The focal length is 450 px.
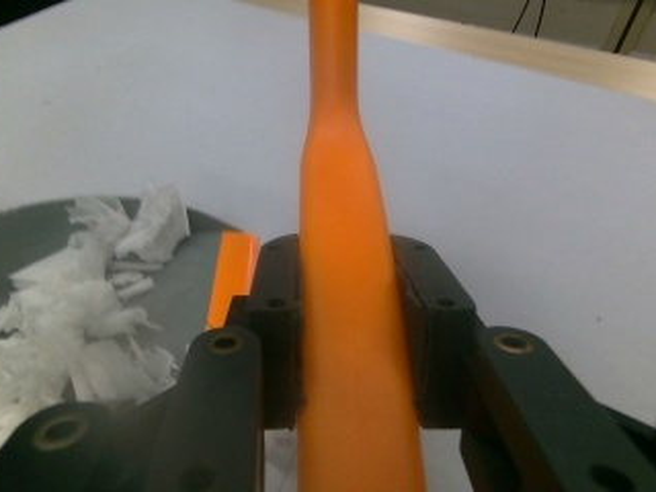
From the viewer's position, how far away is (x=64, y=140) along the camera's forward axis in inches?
10.55

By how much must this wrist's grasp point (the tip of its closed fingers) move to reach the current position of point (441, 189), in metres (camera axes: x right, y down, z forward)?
(0.055, -0.037, 0.118)

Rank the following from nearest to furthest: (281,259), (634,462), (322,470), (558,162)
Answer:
(634,462)
(322,470)
(281,259)
(558,162)

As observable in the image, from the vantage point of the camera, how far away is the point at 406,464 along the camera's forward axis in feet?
0.24

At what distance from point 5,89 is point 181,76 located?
0.13m

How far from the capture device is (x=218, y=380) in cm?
6.2

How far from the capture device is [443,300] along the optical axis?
80 mm

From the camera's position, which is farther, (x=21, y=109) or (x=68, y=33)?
(x=68, y=33)

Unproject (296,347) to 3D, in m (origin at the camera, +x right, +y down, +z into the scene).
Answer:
(-0.006, 0.018, 0.081)

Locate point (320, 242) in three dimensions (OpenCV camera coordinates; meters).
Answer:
(-0.002, -0.001, 0.111)

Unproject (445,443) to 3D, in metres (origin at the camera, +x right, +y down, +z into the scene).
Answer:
(0.036, 0.062, 0.140)

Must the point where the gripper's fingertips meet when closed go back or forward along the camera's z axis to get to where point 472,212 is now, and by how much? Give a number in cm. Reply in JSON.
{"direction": "forward", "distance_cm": 10.7}

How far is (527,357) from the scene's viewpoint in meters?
0.07

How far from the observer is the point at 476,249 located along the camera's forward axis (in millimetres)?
204

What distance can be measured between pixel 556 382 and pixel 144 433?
0.06 m

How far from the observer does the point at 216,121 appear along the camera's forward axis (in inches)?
10.89

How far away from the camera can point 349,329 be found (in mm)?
89

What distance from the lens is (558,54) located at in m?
0.37

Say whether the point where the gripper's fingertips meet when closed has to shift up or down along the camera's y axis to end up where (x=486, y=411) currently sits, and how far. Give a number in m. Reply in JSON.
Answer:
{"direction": "down", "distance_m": 0.017}

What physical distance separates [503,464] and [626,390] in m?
0.13

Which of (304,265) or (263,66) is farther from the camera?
(263,66)

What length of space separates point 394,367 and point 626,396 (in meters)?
0.12

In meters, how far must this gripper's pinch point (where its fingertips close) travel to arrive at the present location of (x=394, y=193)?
0.12

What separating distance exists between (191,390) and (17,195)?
236mm

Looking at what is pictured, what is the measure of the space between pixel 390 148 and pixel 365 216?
0.475ft

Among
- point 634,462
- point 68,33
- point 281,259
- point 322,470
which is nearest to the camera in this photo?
point 634,462

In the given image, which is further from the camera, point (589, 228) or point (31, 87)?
point (31, 87)
